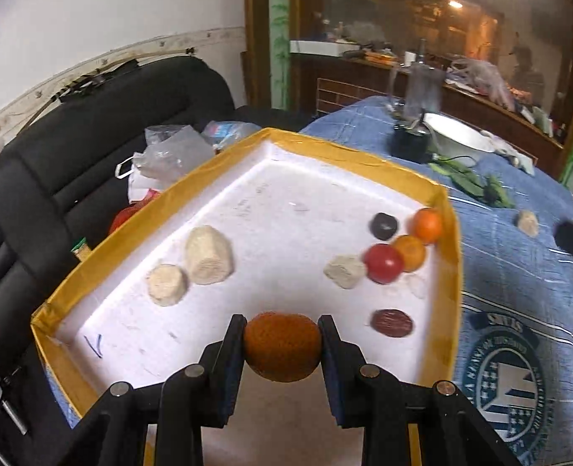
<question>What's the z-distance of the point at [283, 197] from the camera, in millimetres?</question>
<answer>264 millimetres</answer>
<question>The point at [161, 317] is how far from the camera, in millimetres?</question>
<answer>159 millimetres</answer>
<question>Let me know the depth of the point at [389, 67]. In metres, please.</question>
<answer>0.748 metres</answer>
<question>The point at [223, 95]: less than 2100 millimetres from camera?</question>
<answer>yep</answer>
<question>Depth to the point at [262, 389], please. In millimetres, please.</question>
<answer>132 millimetres</answer>
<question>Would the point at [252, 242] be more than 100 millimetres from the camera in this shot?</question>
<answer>yep</answer>
